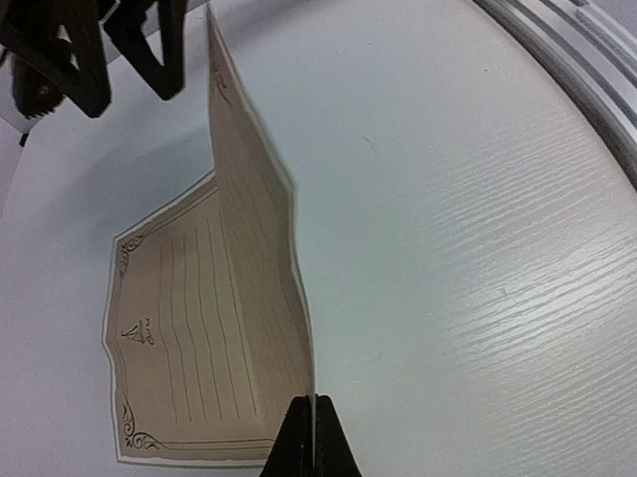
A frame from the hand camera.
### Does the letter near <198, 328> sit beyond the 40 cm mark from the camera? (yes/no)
no

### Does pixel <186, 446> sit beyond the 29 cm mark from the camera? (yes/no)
no

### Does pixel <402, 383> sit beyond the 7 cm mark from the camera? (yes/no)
yes

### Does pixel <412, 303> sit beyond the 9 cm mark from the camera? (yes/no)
yes

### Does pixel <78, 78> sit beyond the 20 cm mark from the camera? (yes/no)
no

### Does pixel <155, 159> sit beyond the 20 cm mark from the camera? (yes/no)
yes

